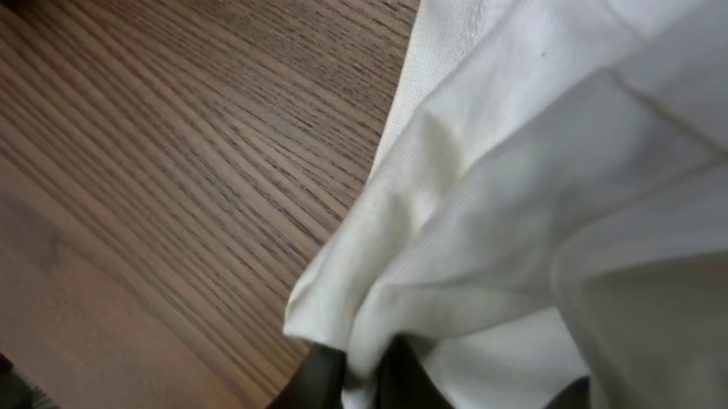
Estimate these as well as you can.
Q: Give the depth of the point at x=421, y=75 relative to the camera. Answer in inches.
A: around 3.3 in
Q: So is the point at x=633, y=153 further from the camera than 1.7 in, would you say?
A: yes
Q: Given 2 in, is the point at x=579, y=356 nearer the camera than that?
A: no
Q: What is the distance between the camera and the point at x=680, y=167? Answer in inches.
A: around 2.8 in
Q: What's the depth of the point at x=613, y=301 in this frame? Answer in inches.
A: around 3.3 in
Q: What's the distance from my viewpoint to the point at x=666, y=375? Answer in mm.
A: around 86 mm
